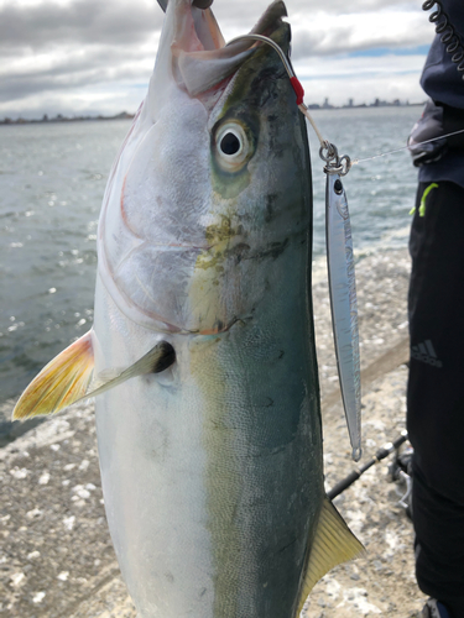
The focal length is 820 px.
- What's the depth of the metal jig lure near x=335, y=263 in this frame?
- approximately 38.1cm
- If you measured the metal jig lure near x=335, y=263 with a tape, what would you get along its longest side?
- approximately 20.0cm
